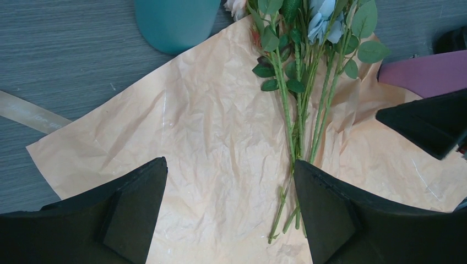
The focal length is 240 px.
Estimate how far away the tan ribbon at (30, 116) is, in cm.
27.3
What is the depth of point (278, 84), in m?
0.35
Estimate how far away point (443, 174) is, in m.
0.42
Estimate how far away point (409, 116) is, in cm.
25.8
